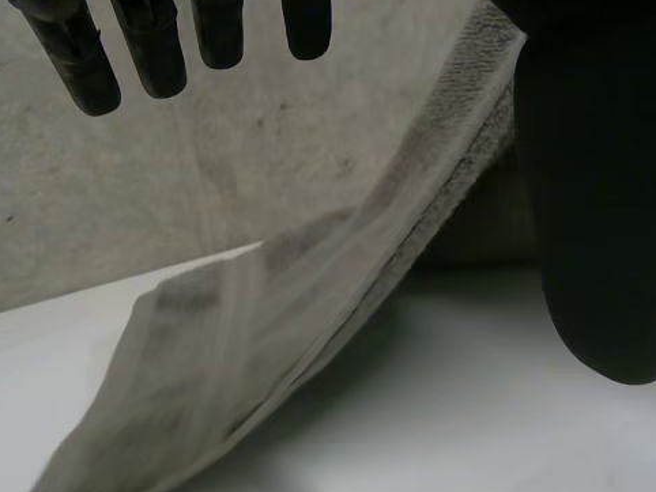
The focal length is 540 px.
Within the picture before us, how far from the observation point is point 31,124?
58.3 centimetres

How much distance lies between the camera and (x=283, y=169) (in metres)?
0.716

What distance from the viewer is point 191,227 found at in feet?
2.213

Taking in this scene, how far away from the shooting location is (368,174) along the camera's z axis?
771 mm

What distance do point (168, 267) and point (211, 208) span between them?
0.092 metres

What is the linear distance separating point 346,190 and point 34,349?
44.0 cm

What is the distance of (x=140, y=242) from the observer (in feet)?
2.137

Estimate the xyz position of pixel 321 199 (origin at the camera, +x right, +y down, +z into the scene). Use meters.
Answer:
(-0.009, -0.065, 0.746)

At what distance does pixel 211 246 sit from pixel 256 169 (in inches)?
4.60

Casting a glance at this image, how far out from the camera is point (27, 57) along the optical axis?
1.877 ft

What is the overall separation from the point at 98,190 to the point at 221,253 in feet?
0.544

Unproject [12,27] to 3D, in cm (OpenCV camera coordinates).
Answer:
(-33.4, -23.2, 56.2)

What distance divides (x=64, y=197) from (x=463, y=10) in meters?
0.615

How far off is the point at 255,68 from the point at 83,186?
255 millimetres

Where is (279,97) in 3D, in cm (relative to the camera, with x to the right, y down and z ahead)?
(-6.3, -19.5, 69.9)

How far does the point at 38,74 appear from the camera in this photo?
1.898 feet

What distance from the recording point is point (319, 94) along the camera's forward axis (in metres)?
0.722

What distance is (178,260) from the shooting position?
0.675 meters
